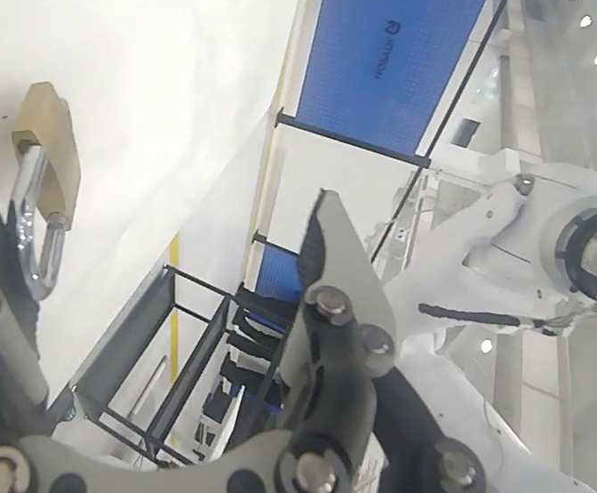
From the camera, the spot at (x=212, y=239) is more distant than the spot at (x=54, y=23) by 302.7cm.
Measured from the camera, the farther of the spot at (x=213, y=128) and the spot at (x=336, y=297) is the spot at (x=213, y=128).
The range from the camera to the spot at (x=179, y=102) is 28.5cm.
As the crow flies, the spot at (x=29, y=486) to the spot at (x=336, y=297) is 6.7cm.
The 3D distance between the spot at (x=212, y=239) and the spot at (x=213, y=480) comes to 315.8cm.
